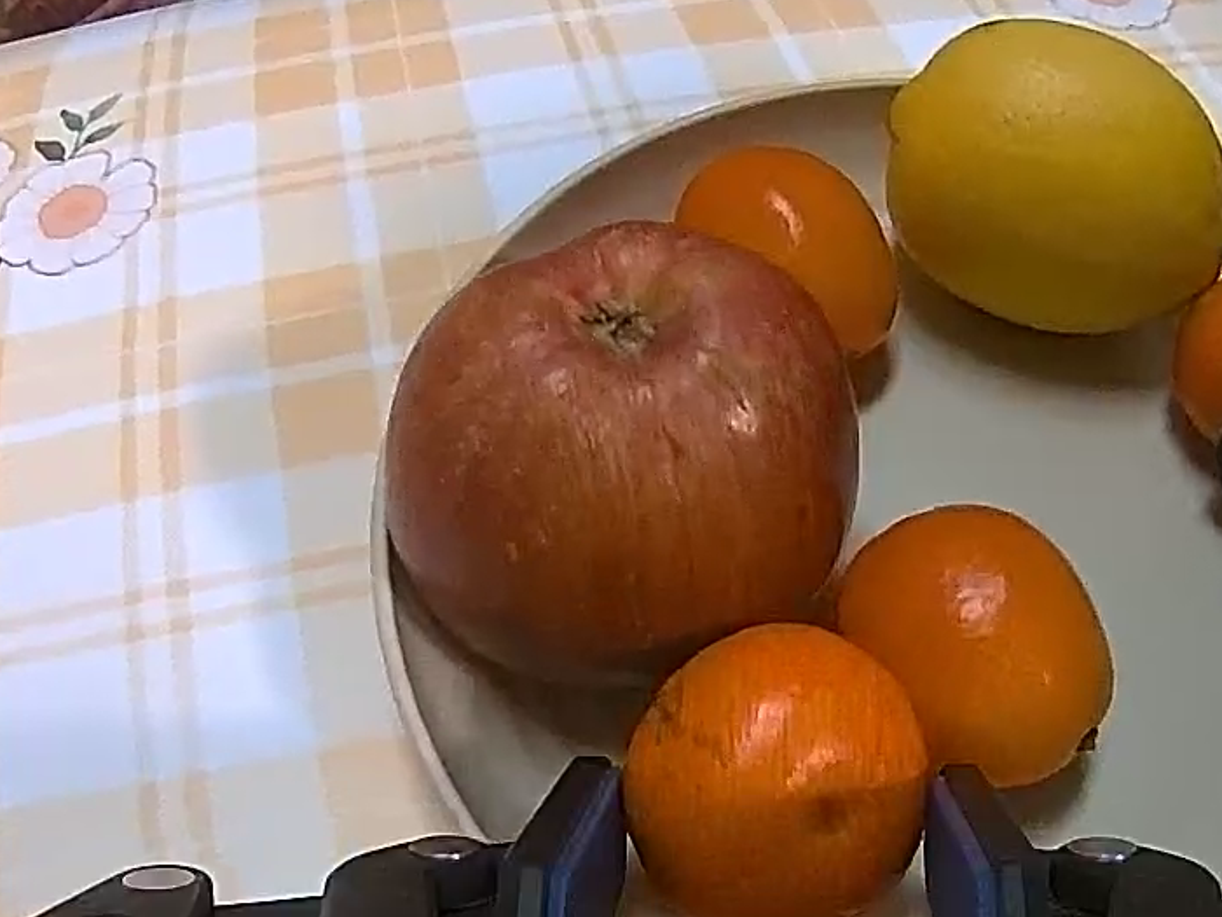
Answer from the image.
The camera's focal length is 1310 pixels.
the red apple how wide
Tell me briefly.

Probably around 6.5 cm.

Not the pixel distance, the real one: how far is the lemon seen at column 1060, row 186 from the red apple seen at column 624, row 446? Tell me briefly.

9.7 cm or so.

What's the range from the camera to the lemon seen at column 1060, row 186? Answer in a sentence.

It's about 21.0 cm away.

Give me the depth of the red apple. Answer in a sentence.

The red apple sits about 15.6 cm away.

